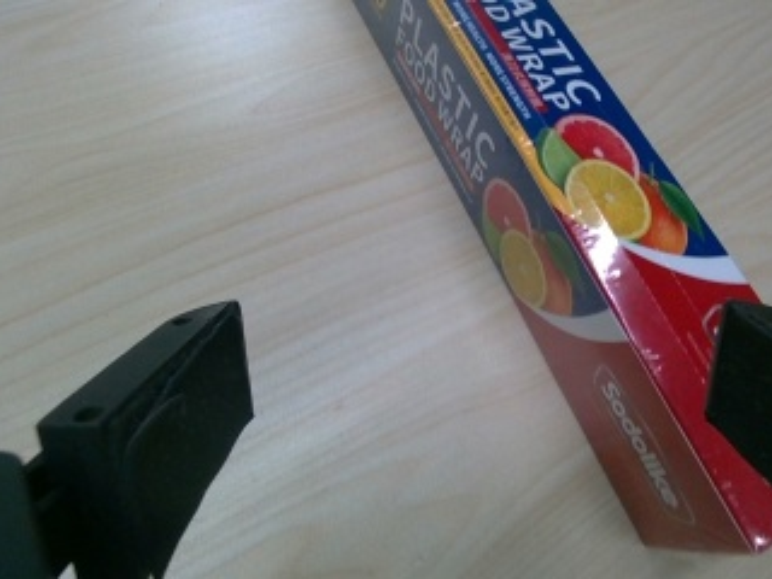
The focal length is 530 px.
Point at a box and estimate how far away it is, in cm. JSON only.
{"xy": [613, 261], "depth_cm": 15.9}
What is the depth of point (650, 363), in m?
0.15
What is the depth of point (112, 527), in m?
0.06
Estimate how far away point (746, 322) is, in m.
0.08
